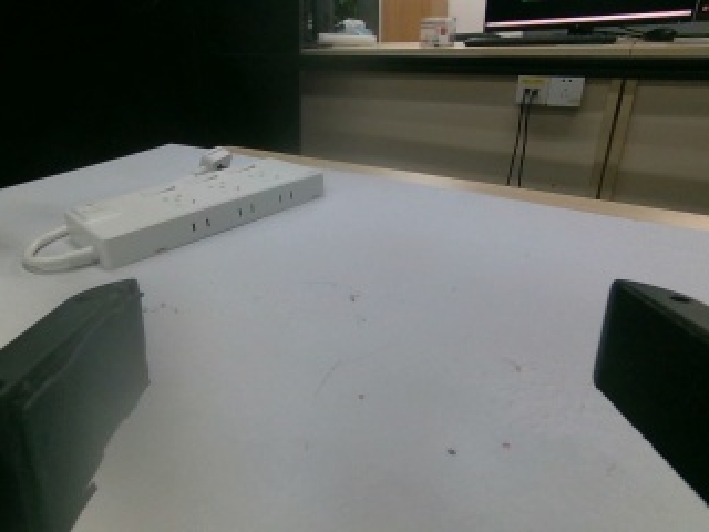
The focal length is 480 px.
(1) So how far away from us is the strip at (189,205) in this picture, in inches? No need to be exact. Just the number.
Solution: 15
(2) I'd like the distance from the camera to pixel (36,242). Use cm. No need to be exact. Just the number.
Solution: 36
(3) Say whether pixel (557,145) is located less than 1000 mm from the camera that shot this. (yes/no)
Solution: No
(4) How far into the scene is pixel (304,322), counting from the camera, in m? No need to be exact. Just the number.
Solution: 0.27
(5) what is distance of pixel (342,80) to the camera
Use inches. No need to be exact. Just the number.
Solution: 69
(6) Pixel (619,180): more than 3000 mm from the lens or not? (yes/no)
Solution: No
